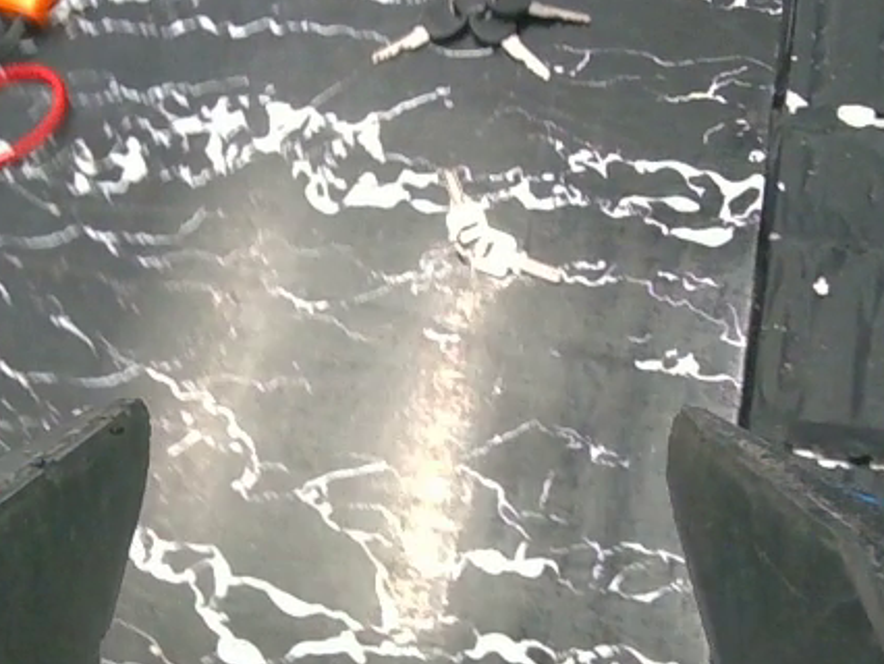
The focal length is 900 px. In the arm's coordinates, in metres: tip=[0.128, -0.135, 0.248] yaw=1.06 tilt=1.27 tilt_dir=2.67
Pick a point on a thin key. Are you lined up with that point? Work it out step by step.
Thin key: pixel (509, 5)
Going straight down, the gripper lands at: (475, 583)
Error right in the image ≈ 0.024 m
Error up in the image ≈ 0.288 m
Image right, in the arm's axes = (cos(yaw), sin(yaw)) = (cos(1.06), sin(1.06)) = (0.489, 0.872)
Image up, in the arm's axes = (-sin(yaw), cos(yaw)) = (-0.872, 0.489)
Move = error right × image right + error up × image up = 0.024 × (0.489, 0.872) + 0.288 × (-0.872, 0.489) = (-0.239, 0.162) m
New position = tip + move = (0.128, -0.135) + (-0.239, 0.162) = (-0.111, 0.027) m
Length of the move = √((-0.239)² + 0.162²) = 0.289 m
Lined up (within 0.02 m)? 0.289 ≥ 0.02, so no
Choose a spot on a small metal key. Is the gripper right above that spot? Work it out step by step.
Small metal key: pixel (443, 25)
Going straight down, the gripper lands at: (475, 583)
Error right in the image ≈ -0.011 m
Error up in the image ≈ 0.281 m
Image right, in the arm's axes = (cos(yaw), sin(yaw)) = (cos(1.06), sin(1.06)) = (0.489, 0.872)
Image up, in the arm's axes = (-sin(yaw), cos(yaw)) = (-0.872, 0.489)
Move = error right × image right + error up × image up = -0.011 × (0.489, 0.872) + 0.281 × (-0.872, 0.489) = (-0.250, 0.128) m
New position = tip + move = (0.128, -0.135) + (-0.250, 0.128) = (-0.122, -0.007) m
Length of the move = √((-0.250)² + 0.128²) = 0.281 m
Lined up (within 0.02 m)? 0.281 ≥ 0.02, so no
